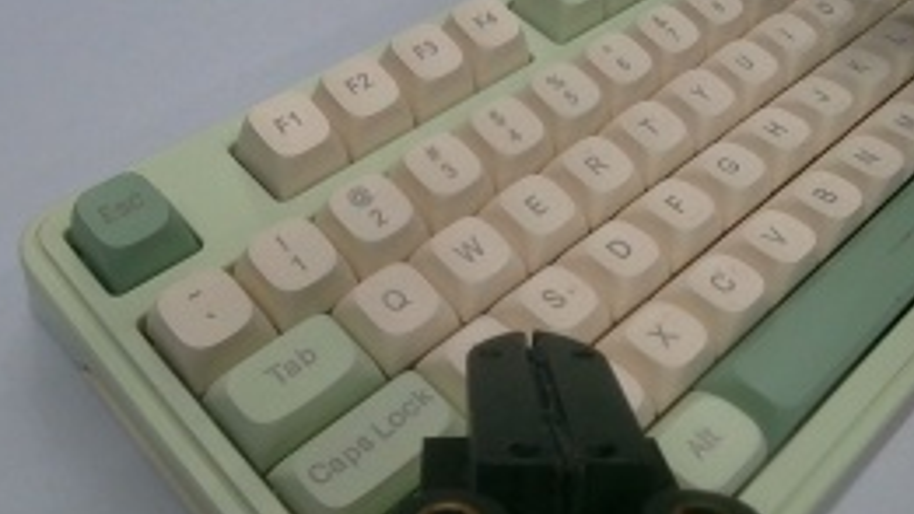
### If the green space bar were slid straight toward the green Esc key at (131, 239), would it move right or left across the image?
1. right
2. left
2

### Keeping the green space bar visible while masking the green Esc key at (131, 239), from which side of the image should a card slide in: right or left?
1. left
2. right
1

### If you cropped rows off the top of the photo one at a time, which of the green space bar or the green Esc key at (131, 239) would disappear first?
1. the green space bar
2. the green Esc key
2

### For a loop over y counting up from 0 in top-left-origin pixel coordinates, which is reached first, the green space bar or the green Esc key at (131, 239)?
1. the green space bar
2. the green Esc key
2

